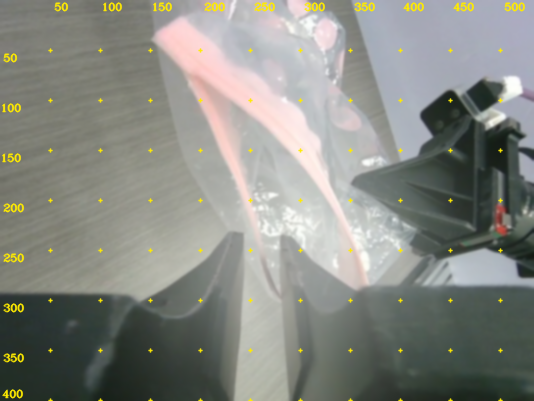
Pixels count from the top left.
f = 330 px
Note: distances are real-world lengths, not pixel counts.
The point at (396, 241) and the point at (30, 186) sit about 29.7 centimetres from each other.
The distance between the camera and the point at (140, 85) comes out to 34.1 centimetres.
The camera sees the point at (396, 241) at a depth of 21.4 centimetres.
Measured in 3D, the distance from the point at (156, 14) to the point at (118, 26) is 4.8 centimetres.
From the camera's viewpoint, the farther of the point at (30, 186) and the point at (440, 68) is the point at (440, 68).
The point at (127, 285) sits 31.7 centimetres from the camera.
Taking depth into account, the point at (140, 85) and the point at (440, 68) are 49.4 centimetres apart.
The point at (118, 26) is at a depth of 33.2 centimetres.
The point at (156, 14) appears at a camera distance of 35.8 centimetres.
